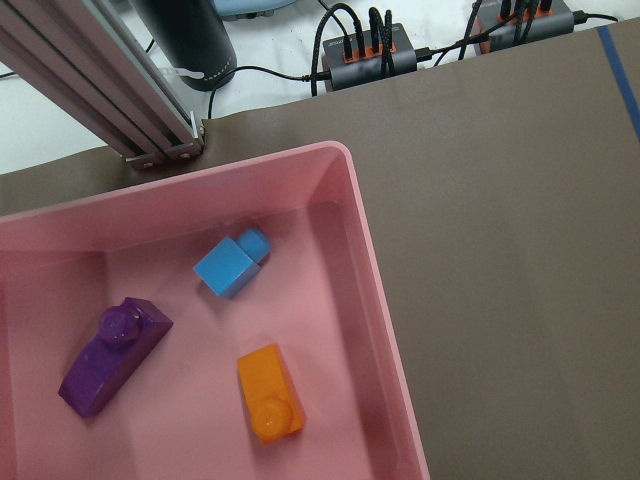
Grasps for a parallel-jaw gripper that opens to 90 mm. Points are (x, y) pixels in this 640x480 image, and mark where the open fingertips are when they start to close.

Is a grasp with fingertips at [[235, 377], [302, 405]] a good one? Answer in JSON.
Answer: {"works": false, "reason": "slips"}

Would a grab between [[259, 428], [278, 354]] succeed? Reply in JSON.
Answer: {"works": false, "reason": "finger_hits_object"}

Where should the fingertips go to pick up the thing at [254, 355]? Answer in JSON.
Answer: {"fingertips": [[235, 405], [302, 377]]}

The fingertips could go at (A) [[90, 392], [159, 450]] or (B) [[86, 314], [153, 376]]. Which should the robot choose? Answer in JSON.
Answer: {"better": "B", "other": "finger_hits_object"}

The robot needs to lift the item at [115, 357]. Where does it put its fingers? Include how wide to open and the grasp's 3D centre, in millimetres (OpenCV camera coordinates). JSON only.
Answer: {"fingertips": [[84, 335], [133, 380]], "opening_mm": 54, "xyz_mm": [-164, 92, 357]}

